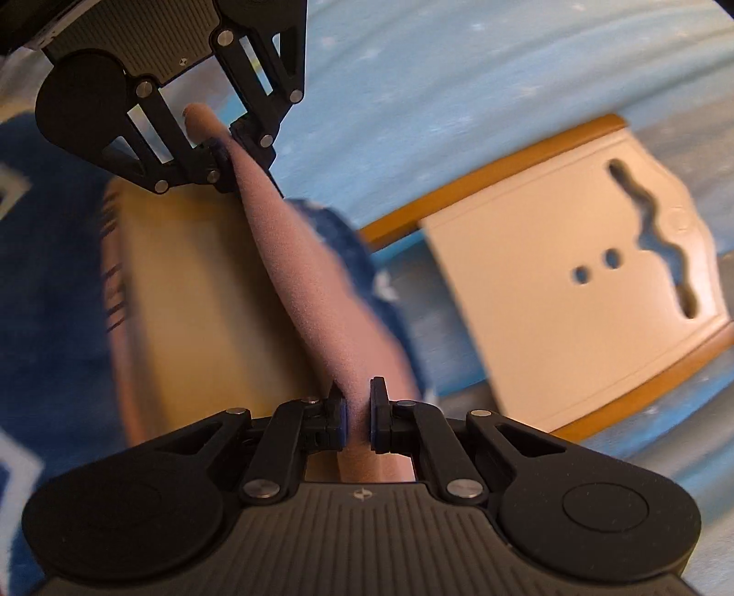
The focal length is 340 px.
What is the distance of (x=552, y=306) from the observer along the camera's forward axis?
0.40 metres

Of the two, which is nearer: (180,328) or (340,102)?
(180,328)

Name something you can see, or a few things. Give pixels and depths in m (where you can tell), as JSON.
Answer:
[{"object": "light blue bedspread", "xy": [459, 69], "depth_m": 0.376}, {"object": "dark blue garment", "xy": [51, 294]}, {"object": "folded tan garment", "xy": [193, 294]}]

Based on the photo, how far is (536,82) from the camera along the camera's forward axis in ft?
1.15

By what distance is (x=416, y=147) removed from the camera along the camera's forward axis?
1.413 feet

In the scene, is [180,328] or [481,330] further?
[481,330]

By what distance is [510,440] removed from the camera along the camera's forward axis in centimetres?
7.9

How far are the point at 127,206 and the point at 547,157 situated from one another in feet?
1.58

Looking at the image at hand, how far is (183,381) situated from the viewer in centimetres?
15.3

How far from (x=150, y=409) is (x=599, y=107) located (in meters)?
0.59

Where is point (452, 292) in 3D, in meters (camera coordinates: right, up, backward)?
(0.121, 0.031, -0.478)

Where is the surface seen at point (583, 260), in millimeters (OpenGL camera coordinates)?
(284, 70, -384)

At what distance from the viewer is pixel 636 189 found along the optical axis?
35.2 centimetres

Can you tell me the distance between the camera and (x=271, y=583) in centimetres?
3.5

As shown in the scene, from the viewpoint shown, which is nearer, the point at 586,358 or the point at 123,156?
the point at 123,156

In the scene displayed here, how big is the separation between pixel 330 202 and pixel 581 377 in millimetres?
432

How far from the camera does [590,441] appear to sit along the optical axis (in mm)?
386

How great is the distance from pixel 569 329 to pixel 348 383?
0.38 m
